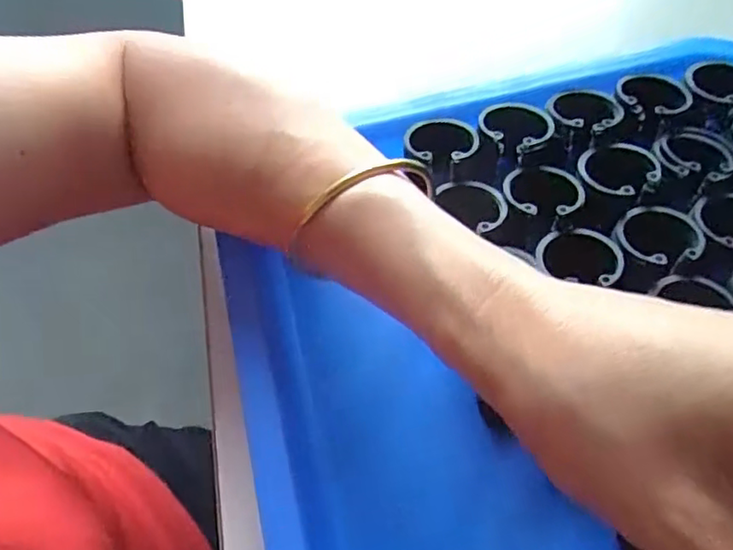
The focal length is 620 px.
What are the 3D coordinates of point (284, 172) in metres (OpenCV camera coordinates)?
(-0.030, -0.038, 0.228)

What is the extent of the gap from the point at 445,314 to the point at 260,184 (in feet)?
0.311

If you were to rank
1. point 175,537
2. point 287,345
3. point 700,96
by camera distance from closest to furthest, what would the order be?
point 287,345, point 700,96, point 175,537

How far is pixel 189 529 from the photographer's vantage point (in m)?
0.377

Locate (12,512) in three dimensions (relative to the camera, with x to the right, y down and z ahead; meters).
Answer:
(-0.111, 0.075, 0.196)

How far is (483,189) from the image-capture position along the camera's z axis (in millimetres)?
296

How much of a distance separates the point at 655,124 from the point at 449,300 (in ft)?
0.631

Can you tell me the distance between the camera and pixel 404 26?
1410mm

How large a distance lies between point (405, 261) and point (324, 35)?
1076 millimetres

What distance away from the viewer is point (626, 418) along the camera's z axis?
142 millimetres

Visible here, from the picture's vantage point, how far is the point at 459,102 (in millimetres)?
318

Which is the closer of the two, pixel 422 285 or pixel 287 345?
pixel 422 285

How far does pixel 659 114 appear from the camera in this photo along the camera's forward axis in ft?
0.996

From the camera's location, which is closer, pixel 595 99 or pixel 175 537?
pixel 595 99

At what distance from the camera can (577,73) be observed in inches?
12.68

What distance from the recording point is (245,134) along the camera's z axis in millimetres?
238

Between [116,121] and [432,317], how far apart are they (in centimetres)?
16.0

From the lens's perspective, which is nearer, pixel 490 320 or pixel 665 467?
pixel 665 467

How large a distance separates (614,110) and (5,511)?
0.988 feet

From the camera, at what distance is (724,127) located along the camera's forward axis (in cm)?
30.8

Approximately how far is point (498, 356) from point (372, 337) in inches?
4.75

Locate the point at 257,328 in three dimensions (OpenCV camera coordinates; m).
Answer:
(-0.048, 0.024, 0.277)

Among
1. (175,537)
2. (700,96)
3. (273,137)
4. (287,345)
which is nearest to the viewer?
(273,137)
